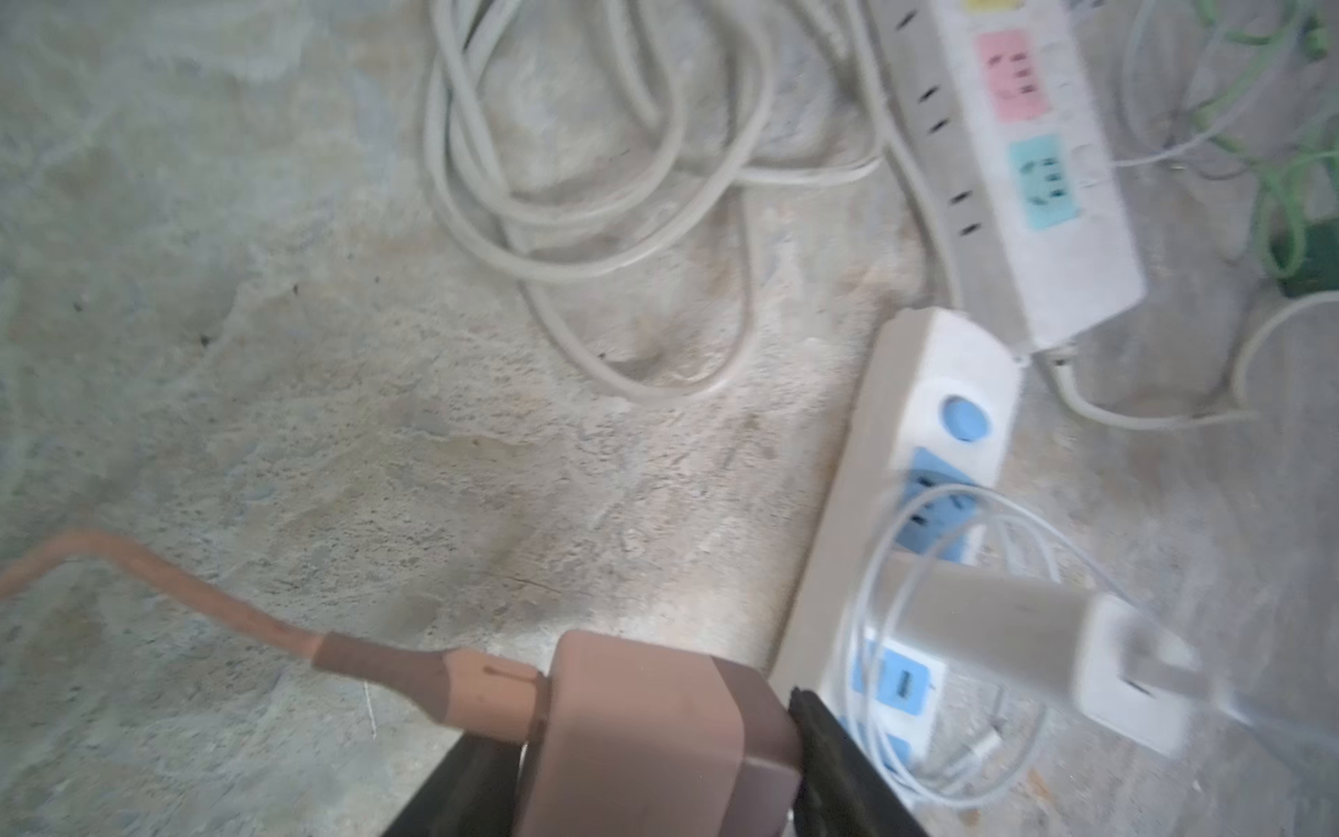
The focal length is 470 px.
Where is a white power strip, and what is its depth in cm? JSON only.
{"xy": [992, 94], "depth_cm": 18.6}
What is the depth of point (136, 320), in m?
0.12
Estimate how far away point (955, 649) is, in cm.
12.5
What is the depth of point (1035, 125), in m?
0.19
